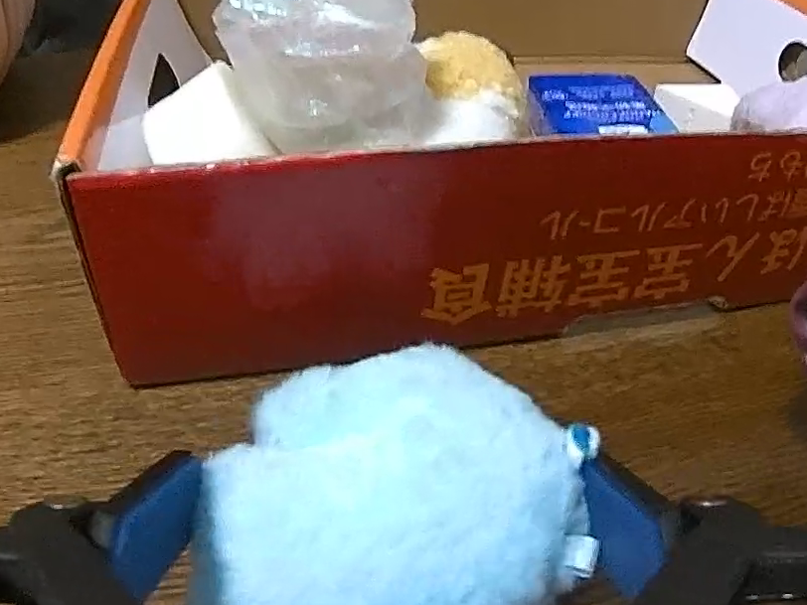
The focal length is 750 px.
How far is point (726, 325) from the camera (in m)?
0.228
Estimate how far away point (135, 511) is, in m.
0.108
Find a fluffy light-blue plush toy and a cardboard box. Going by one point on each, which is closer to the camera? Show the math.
Fluffy light-blue plush toy: pixel (402, 519), depth ≈ 12.2 cm
Cardboard box: pixel (307, 258), depth ≈ 18.4 cm
Comparison: 12.2 < 18.4
Answer: fluffy light-blue plush toy
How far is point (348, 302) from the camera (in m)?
0.196
